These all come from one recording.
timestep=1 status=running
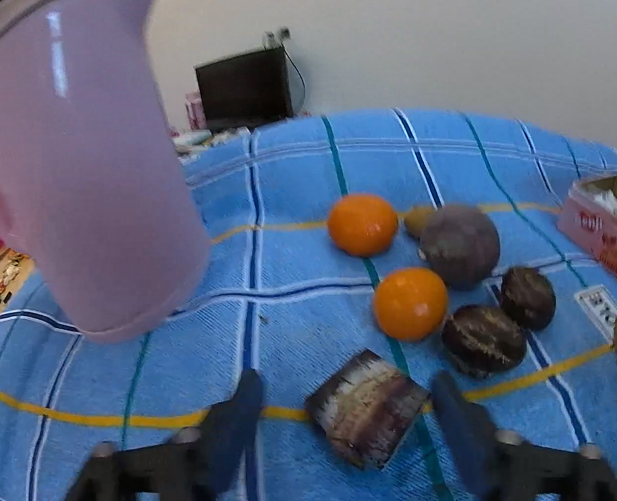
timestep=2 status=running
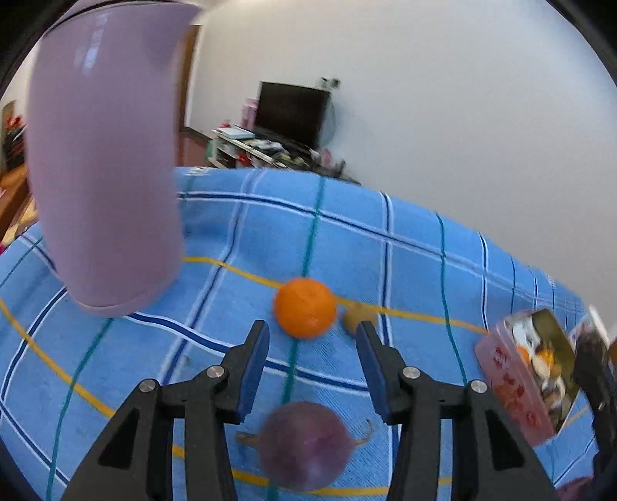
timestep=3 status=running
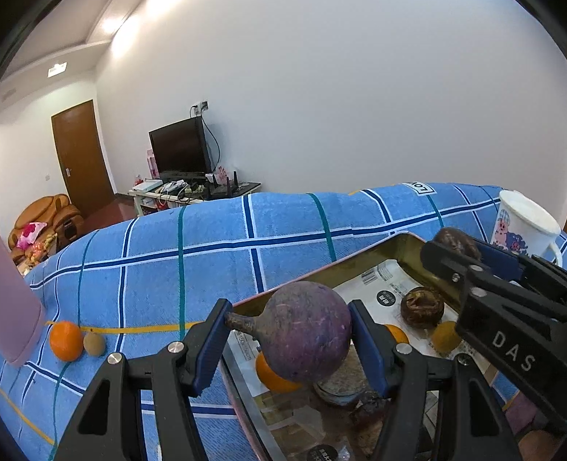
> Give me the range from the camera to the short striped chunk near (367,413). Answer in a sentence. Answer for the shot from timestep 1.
The short striped chunk near (367,413) sits 90 mm from the camera.
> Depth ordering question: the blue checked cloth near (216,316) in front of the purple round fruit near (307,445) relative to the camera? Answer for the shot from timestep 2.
nope
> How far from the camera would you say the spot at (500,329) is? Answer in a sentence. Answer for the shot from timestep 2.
From where the picture was taken, the spot at (500,329) is about 173 mm away.
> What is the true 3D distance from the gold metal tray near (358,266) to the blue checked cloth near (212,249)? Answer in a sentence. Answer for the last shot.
As the crow flies, the gold metal tray near (358,266) to the blue checked cloth near (212,249) is 143 mm.
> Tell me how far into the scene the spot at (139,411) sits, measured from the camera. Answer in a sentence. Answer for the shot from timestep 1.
As far as I can tell, the spot at (139,411) is 126 mm from the camera.
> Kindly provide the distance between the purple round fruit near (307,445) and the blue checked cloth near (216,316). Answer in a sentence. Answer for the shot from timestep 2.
The actual distance between the purple round fruit near (307,445) and the blue checked cloth near (216,316) is close to 117 mm.
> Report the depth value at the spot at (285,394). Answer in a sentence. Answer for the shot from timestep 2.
The camera sees the spot at (285,394) at a depth of 136 mm.
